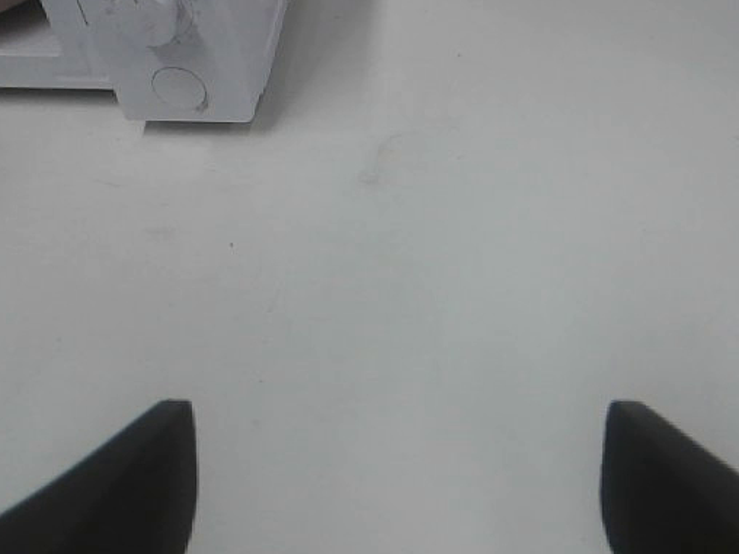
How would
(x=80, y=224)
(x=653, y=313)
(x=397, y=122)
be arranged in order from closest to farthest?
(x=653, y=313) → (x=80, y=224) → (x=397, y=122)

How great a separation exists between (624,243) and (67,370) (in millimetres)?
338

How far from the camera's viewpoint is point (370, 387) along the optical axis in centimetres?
39.6

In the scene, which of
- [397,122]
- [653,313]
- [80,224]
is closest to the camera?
[653,313]

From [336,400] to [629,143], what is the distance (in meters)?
0.286

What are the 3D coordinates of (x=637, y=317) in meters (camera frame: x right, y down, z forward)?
(0.155, 0.024, 0.416)

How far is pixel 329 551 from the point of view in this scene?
1.124 feet

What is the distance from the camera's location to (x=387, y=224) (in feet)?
1.549

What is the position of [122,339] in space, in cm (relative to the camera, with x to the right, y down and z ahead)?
(-14.1, 3.6, 42.6)

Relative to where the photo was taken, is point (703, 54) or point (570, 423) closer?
point (570, 423)

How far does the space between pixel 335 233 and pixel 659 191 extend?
219mm

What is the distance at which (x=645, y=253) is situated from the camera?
17.56 inches

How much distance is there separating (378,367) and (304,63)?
295 mm

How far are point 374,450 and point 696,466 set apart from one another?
0.288 m

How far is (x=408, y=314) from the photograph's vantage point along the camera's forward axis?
1.397 feet

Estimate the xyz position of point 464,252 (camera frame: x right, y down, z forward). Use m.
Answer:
(0.060, -0.016, 0.454)

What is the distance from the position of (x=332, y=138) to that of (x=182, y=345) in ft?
0.634

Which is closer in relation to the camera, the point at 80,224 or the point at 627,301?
the point at 627,301

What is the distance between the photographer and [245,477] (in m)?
0.368

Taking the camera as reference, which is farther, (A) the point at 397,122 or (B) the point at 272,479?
(A) the point at 397,122

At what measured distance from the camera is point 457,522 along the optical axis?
0.347m

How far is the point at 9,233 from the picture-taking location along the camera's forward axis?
48.4cm

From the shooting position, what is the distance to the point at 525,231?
0.462 m
